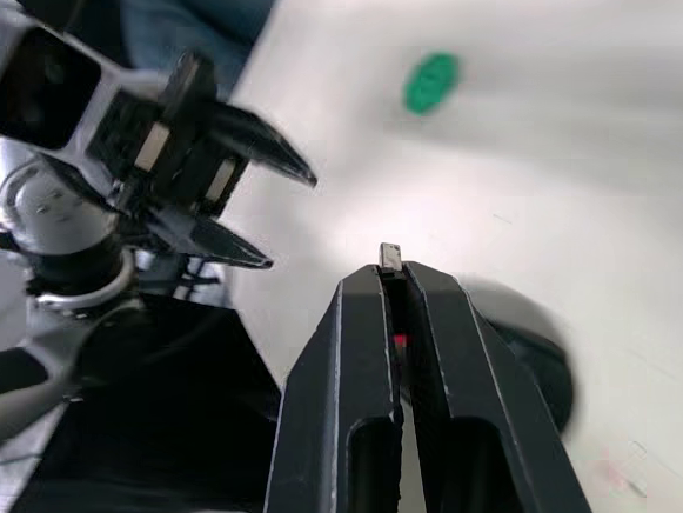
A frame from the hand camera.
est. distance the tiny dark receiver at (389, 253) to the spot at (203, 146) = 135 mm
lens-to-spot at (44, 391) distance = 343 mm
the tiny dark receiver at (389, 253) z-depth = 104 mm
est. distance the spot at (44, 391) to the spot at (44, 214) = 153 mm
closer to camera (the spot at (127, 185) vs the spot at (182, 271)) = The spot at (127, 185)
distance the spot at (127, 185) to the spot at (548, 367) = 194 mm
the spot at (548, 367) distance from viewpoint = 189 mm
